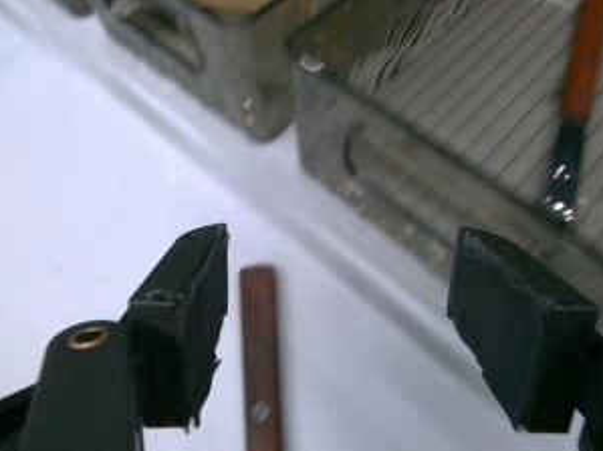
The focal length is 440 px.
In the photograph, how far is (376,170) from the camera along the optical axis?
6.64 inches

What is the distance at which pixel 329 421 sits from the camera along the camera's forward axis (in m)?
0.17

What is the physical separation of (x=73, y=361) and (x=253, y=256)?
145mm

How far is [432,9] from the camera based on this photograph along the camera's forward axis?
0.23 meters

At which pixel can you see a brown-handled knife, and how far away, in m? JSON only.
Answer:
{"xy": [575, 103], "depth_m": 0.223}

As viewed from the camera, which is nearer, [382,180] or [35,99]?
[382,180]

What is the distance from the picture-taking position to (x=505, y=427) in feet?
0.55

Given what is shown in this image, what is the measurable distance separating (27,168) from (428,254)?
0.22m

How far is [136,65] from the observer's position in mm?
269

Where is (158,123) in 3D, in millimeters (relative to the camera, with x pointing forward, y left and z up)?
(246, 81, 58)

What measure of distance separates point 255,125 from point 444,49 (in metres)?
0.12

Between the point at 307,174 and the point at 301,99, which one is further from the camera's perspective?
the point at 307,174

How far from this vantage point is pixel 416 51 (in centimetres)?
25.0

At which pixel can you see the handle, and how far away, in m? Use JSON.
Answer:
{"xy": [261, 365], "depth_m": 0.178}

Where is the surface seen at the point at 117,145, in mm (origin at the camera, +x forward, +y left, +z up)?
(241, 102, 44)

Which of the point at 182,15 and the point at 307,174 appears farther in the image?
the point at 307,174

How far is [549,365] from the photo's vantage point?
0.07 m

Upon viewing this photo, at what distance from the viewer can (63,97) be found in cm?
26.2

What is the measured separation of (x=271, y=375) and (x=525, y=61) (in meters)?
0.22
